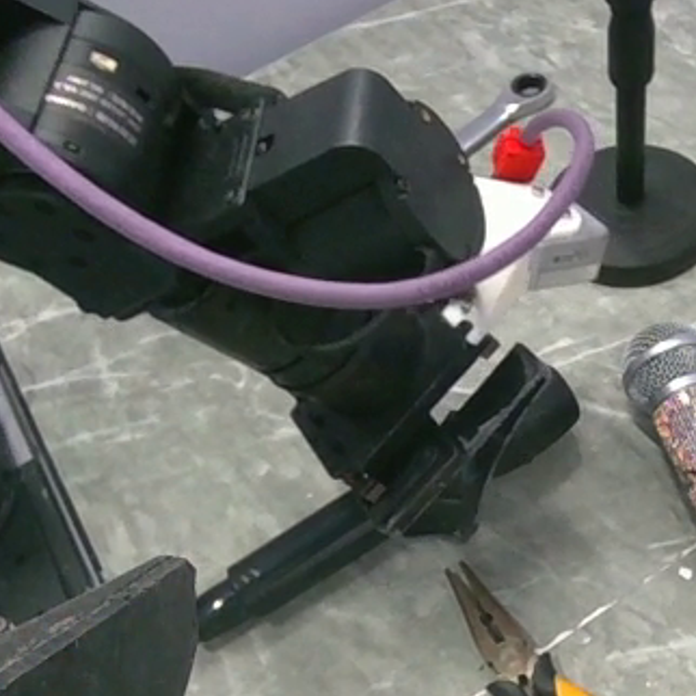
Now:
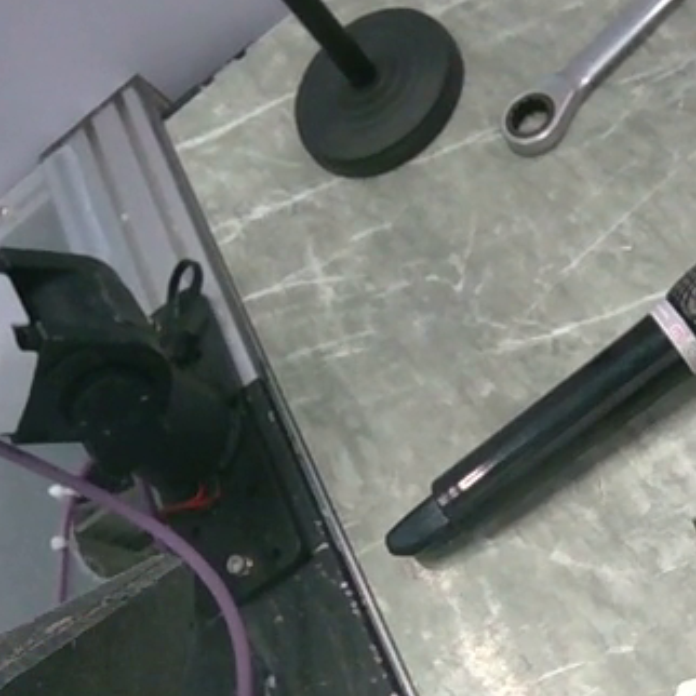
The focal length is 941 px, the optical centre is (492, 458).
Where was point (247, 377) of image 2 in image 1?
[21, 458]
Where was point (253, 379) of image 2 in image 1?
[28, 460]
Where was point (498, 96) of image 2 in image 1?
hidden
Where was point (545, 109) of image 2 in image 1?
hidden
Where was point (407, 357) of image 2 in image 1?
[188, 442]
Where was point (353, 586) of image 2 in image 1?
hidden
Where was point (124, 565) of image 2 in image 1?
out of view
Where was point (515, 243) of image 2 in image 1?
hidden
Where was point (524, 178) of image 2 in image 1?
hidden
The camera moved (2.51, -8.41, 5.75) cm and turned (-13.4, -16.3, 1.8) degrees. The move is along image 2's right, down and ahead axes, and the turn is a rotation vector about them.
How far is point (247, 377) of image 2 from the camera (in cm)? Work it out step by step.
Match in image 1: (21, 458)
Lens distortion: small
Without the rotation = (21, 458) rotated by (13.4, 16.3, -1.8) degrees = (312, 253)
Disparity in y = 253 − 377 = -124 px
Pixels from centre = 253 − 458 = -205 px
Depth = (focal length × move down − pixels from centre × move ahead) / disparity = (941 × (-8.41) − (-205) × 5.75) / (-124) = (-7913.81 − (-1178.75)) / (-124) = -6735.06 / (-124) = 54.3 cm
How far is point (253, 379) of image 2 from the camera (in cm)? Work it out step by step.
Match in image 1: (28, 460)
Lens distortion: small
Without the rotation = (28, 460) rotated by (13.4, 16.3, -1.8) degrees = (318, 254)
Disparity in y = 254 − 379 = -125 px
Pixels from centre = 254 − 458 = -204 px
Depth = (focal length × move down − pixels from centre × move ahead) / disparity = (941 × (-8.41) − (-204) × 5.75) / (-125) = (-7913.81 − (-1173)) / (-125) = -6740.81 / (-125) = 53.9 cm
